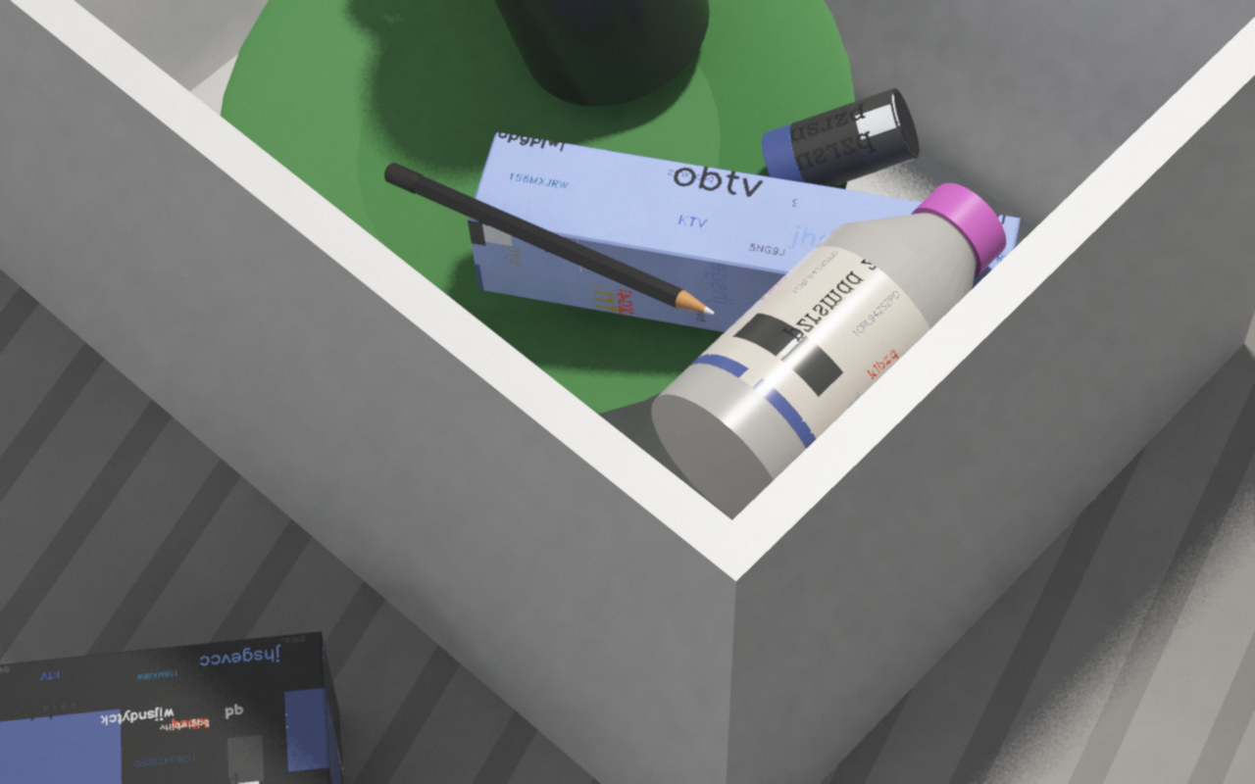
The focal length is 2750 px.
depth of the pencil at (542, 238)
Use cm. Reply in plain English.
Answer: Somewhere near 91.7 centimetres.
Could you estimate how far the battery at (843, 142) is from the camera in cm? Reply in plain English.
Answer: That's 95.8 centimetres.
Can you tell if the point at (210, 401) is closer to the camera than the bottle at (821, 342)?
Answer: No.
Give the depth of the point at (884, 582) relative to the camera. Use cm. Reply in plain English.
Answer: Around 86.6 centimetres.
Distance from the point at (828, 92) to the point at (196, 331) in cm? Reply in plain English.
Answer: I'd say 24.4 centimetres.
